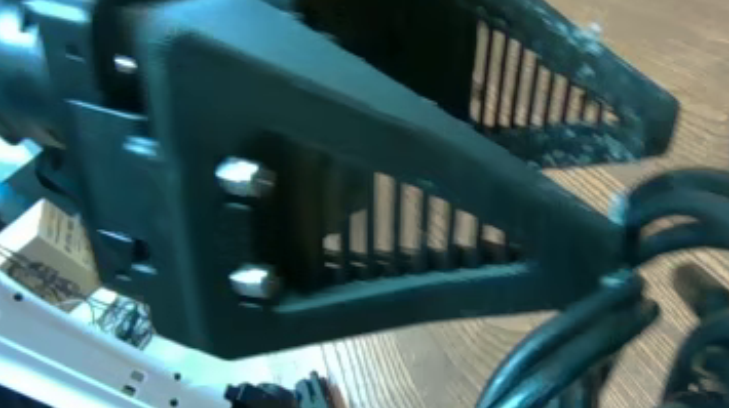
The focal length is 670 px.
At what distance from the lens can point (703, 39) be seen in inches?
28.53

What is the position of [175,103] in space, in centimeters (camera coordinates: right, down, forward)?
(-2.9, -1.5, 11.1)

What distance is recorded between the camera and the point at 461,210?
0.110 meters

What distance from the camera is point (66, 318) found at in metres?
0.452

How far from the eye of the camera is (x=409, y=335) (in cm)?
68.4

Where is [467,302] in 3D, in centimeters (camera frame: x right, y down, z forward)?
(1.9, 1.8, 11.8)

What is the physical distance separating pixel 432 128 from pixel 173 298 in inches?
2.44

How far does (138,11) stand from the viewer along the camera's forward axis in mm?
115

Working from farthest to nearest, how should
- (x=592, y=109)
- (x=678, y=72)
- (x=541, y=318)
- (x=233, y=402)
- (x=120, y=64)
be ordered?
(x=678, y=72), (x=541, y=318), (x=233, y=402), (x=592, y=109), (x=120, y=64)

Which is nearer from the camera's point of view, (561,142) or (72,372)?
(561,142)

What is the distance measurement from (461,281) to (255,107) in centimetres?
4.5

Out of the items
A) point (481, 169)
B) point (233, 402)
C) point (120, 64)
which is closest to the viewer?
point (481, 169)

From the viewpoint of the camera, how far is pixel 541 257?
0.108 meters

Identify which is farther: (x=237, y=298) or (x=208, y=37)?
(x=237, y=298)

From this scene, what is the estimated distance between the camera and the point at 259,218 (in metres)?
0.122

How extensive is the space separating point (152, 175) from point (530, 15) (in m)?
0.095

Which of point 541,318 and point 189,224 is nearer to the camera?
point 189,224

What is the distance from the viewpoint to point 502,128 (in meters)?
0.182

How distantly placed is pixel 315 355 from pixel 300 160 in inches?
26.02

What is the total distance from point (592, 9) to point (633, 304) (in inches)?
35.40

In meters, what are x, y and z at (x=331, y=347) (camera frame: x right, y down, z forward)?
(-0.033, 0.159, 0.744)

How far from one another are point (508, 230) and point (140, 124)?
6.7cm

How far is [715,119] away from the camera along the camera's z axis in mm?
630
